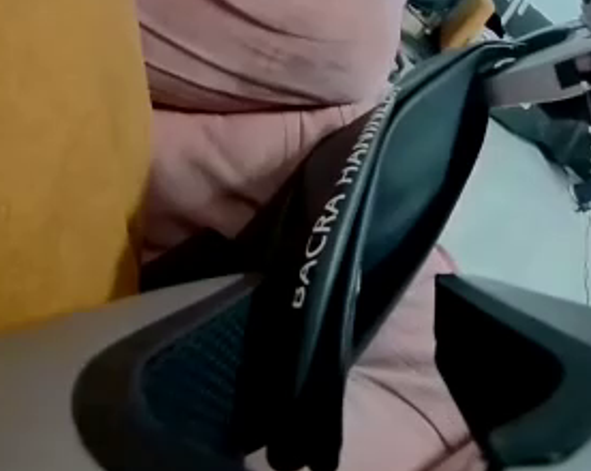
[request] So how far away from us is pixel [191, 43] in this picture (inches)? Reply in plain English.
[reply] From where the picture was taken, pixel [191, 43] is about 8.6 in away.
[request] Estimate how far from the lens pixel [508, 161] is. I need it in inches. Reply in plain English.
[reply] Measured from the camera, pixel [508, 161] is 57.9 in away.
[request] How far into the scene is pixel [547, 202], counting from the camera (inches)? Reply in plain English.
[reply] Pixel [547, 202] is at a depth of 56.3 in.
